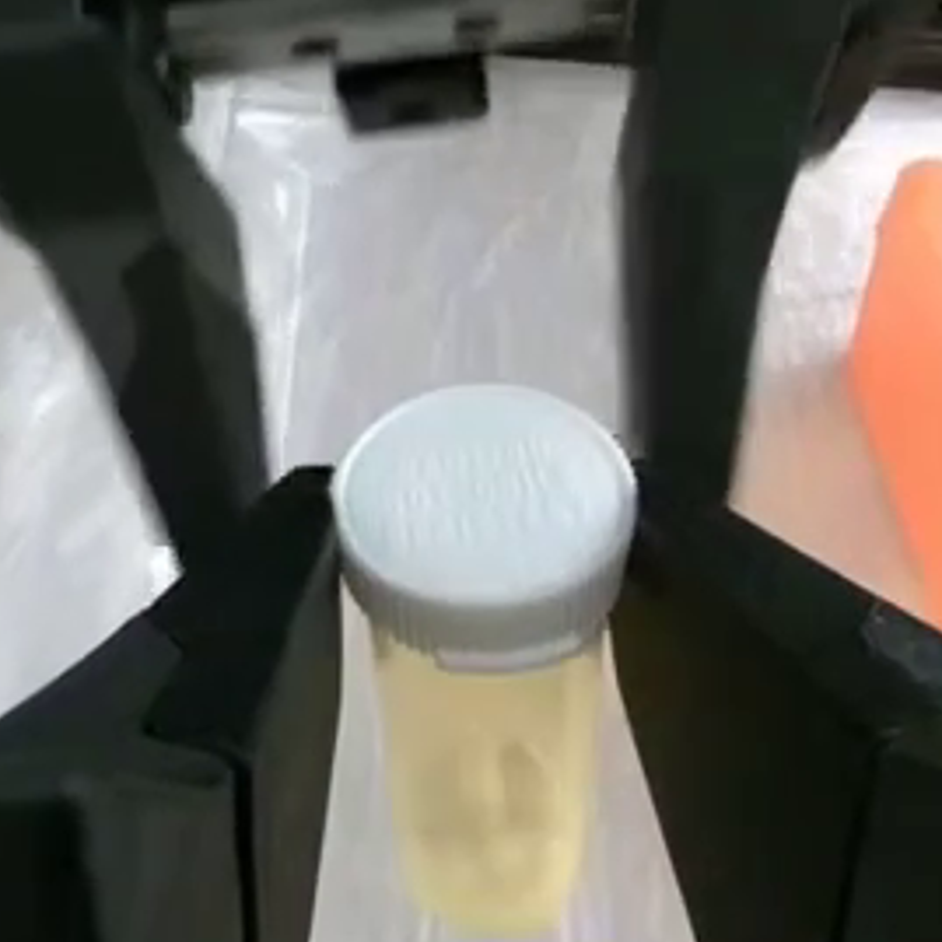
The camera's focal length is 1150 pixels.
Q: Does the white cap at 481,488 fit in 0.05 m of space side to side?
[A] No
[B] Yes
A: [B]
